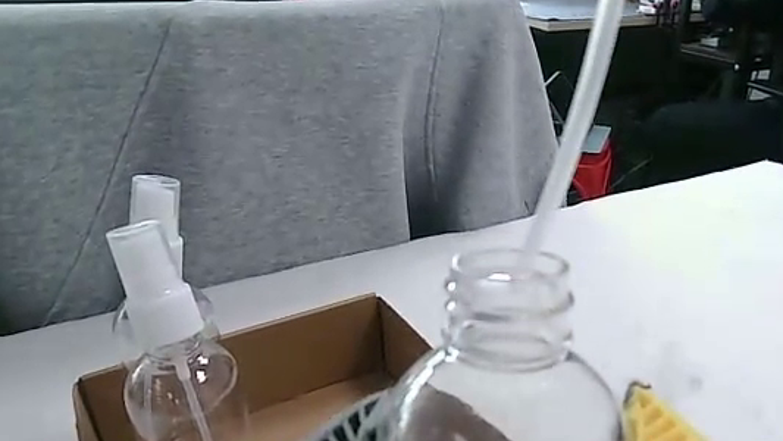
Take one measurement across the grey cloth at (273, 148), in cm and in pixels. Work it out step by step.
Actual size ≈ 19.1 cm
Endpoints: (267, 4), (279, 269)
Apparent size = √((279 − 267)² + (269 − 4)²) = 265 px
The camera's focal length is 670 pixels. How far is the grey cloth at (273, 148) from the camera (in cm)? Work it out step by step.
Depth = focal length × actual size ÷ apparent size = 670 × 19.1 ÷ 265 = 48.3 cm
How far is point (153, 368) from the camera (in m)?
0.23
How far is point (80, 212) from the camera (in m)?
0.43
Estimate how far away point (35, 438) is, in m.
0.34
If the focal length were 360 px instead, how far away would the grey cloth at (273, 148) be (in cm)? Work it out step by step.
Depth = focal length × actual size ÷ apparent size = 360 × 19.1 ÷ 265 = 25.9 cm
